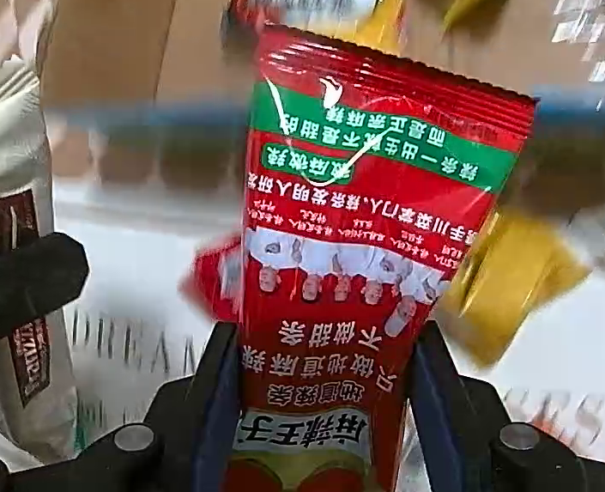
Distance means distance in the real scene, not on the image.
Measure how far pixel (579, 391) and pixel (353, 282) are from each other. Tell me briefly. roughly 8.8 in
Not the pixel distance, the real one: how far is pixel (385, 319) from pixel (29, 218)? Tell me briefly. Straight line: 3.5 in.
Can you see a red spicy-snack packet? yep
